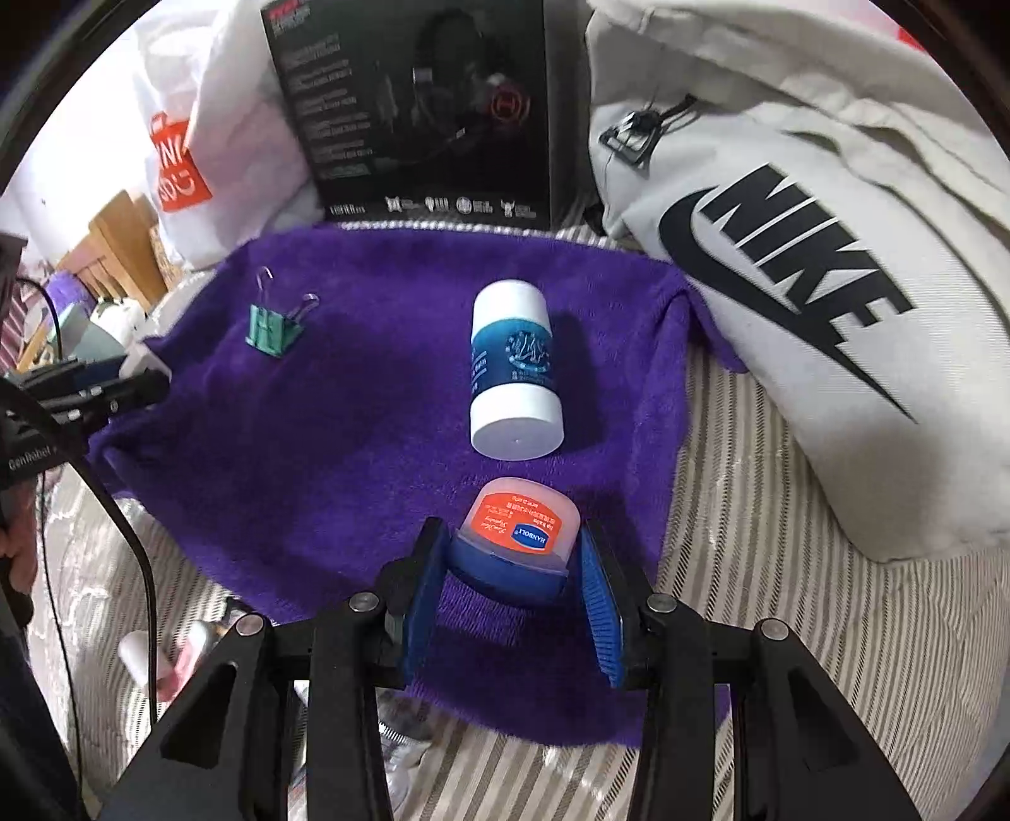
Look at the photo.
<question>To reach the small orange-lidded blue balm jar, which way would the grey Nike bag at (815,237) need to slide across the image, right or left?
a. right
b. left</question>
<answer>b</answer>
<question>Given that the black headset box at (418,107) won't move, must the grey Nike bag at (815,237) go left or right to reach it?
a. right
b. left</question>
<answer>b</answer>
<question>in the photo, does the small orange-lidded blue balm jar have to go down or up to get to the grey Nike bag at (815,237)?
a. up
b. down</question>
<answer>a</answer>
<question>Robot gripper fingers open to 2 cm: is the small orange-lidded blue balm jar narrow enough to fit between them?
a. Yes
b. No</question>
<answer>b</answer>
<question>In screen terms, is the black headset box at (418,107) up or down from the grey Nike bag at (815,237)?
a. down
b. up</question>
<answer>b</answer>
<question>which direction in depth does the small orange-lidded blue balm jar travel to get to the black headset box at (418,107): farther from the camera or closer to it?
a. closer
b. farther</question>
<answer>b</answer>
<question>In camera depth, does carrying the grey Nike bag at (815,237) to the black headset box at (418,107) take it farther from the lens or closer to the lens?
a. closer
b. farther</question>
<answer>b</answer>
